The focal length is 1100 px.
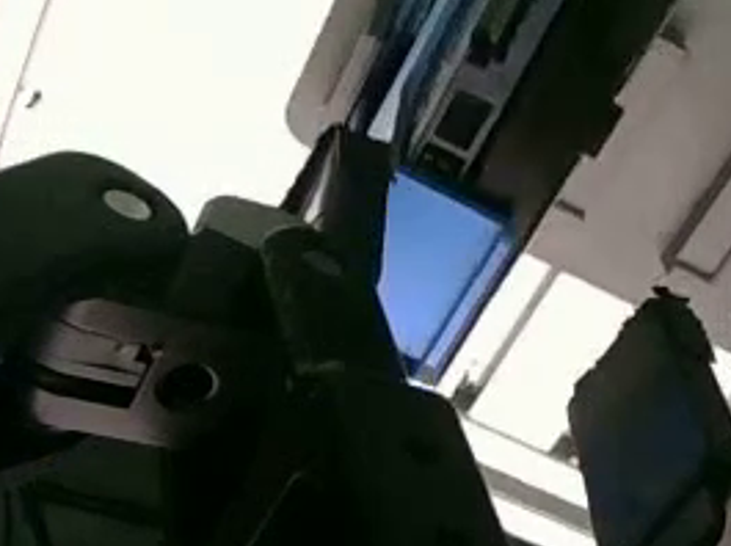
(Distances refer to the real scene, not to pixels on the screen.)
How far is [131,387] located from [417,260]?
0.06 m

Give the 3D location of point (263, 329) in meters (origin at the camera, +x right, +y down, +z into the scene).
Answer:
(-0.010, 0.006, 0.108)

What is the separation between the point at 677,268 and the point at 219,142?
13.9 centimetres

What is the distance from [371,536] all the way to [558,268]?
10.26 inches

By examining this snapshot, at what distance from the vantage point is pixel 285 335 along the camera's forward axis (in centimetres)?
10.3

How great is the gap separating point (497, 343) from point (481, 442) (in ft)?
0.13

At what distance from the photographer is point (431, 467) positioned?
8.6 centimetres

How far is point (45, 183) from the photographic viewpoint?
4.07 inches

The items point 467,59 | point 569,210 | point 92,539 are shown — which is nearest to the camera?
point 467,59

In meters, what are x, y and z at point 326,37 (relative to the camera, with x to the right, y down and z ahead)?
(-0.010, -0.065, 0.307)

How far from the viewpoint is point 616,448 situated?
0.459 ft

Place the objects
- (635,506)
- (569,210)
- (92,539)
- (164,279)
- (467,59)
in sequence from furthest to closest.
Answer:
(92,539)
(569,210)
(467,59)
(635,506)
(164,279)

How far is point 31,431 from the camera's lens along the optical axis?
0.10 metres

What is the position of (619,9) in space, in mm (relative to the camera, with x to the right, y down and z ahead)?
(34, -35, 148)

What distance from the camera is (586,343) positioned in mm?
349

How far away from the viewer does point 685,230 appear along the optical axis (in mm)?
316

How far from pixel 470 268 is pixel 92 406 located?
7.0 centimetres

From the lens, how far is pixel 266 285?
0.362ft

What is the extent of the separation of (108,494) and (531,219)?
127.1 cm

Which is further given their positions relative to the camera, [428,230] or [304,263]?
[428,230]

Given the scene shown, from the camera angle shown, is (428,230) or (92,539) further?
(92,539)

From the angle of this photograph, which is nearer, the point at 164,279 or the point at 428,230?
the point at 164,279

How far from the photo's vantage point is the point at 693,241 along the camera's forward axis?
1.025ft
